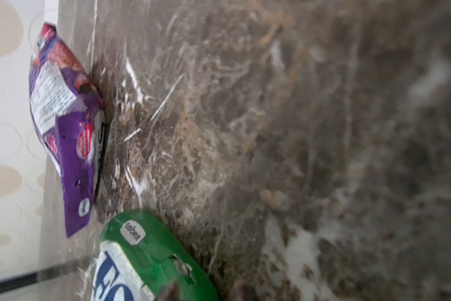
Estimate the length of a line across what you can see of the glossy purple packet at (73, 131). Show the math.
Actual size ≈ 16.6 cm
Endpoints: (42, 27), (94, 200)
Size in the image = sqrt((94 - 42)^2 + (200 - 27)^2) = 181 px
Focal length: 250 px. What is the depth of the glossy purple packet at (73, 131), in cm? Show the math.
Distance = focal length * actual size / size in the image = 250 * 16.6 / 181 = 22.9 cm
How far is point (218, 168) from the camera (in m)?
0.106
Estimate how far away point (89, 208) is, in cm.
24.8
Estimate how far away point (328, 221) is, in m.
0.071
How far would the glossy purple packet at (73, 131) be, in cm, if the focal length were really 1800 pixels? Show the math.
Distance = focal length * actual size / size in the image = 1800 * 16.6 / 181 = 165.1 cm
